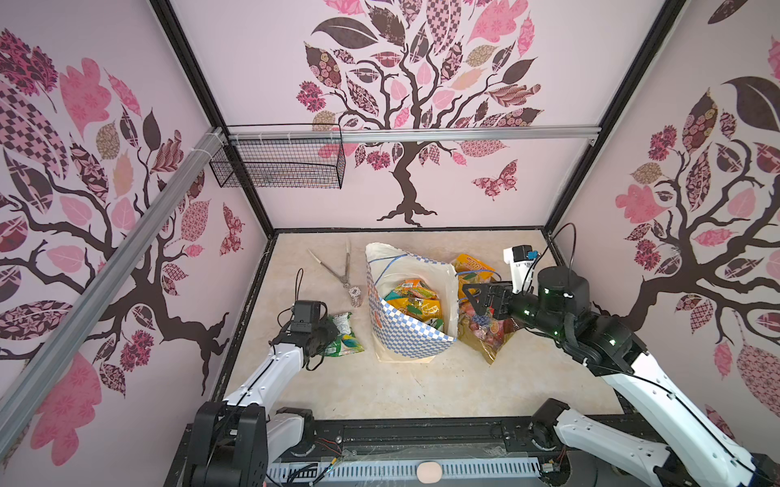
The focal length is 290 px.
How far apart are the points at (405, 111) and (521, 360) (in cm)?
84.1
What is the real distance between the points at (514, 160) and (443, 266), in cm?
53.2
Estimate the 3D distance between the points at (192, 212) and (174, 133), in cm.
20.4
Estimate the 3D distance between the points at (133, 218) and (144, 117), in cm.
23.4
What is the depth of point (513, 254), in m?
0.575
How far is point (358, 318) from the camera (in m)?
0.977
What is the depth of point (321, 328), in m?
0.792
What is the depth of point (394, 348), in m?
0.812
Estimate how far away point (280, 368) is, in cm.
53.9
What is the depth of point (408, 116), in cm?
92.1
